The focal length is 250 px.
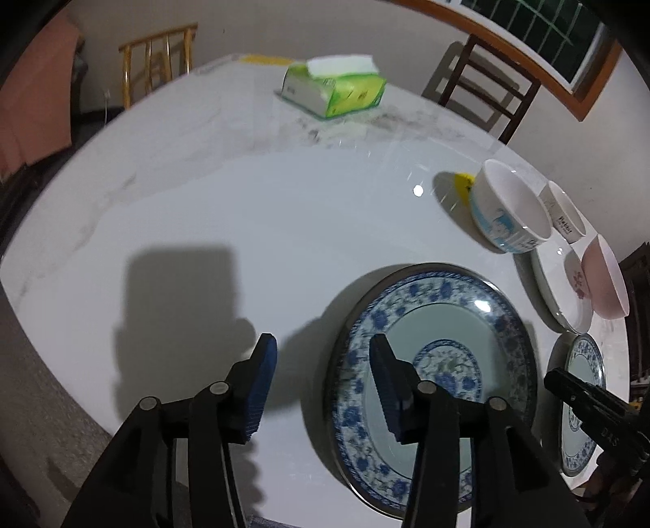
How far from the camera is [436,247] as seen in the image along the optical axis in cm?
22.0

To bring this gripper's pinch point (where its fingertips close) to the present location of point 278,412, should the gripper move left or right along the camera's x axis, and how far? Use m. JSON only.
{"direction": "left", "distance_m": 0.028}

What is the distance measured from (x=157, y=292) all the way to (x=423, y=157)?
1.109 feet

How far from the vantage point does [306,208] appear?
0.213 meters

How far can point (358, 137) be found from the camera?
0.284 metres

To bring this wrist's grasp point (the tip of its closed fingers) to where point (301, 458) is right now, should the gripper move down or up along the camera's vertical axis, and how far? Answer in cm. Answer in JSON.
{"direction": "down", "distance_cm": 8.0}

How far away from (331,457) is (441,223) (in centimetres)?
23.3

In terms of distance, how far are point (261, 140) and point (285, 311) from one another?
0.662 ft

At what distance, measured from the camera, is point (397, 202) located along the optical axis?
237 millimetres

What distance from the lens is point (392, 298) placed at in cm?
16.8

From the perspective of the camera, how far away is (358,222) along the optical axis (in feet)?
0.706

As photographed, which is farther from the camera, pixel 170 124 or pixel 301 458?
pixel 170 124

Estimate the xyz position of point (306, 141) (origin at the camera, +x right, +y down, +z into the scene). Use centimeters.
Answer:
(-2.0, -15.7, 26.0)

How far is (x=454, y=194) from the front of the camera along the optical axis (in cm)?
26.7

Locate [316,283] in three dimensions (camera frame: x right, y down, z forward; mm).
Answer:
(-5, 5, 182)

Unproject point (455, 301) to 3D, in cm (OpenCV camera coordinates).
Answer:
(10.7, 2.1, 18.3)

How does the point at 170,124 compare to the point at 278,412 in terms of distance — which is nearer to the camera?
the point at 278,412

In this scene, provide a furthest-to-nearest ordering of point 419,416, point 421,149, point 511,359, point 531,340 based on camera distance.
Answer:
1. point 421,149
2. point 531,340
3. point 511,359
4. point 419,416

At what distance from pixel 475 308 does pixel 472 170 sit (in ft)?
0.812

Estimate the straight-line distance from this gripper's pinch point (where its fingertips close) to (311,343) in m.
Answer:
0.034

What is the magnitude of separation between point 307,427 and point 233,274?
0.117m

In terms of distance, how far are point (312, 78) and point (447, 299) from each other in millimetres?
303

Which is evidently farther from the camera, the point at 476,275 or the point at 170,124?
the point at 170,124

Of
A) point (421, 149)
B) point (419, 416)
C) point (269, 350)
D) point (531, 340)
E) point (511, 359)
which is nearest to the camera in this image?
point (419, 416)

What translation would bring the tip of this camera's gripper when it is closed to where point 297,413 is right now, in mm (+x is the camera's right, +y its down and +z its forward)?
(-16, 52, 9)

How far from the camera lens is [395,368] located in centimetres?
8.8

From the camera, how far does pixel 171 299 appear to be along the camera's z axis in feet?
0.514
